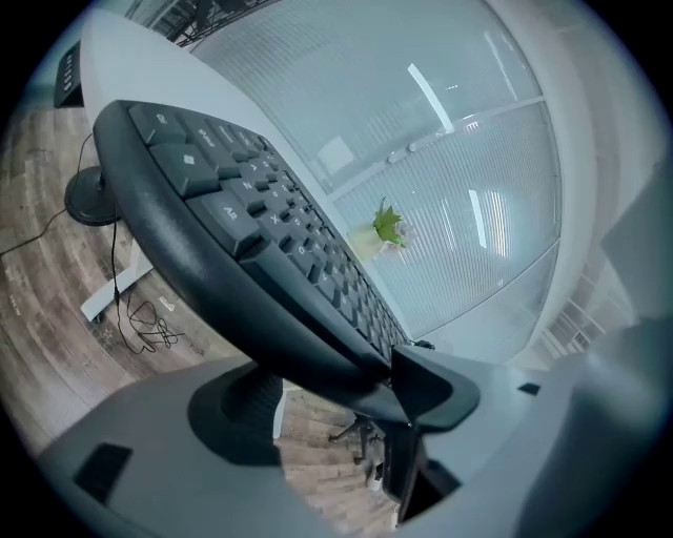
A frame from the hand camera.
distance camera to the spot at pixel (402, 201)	58.4 cm
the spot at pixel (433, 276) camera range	76.2 cm
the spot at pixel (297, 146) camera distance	48.0 cm
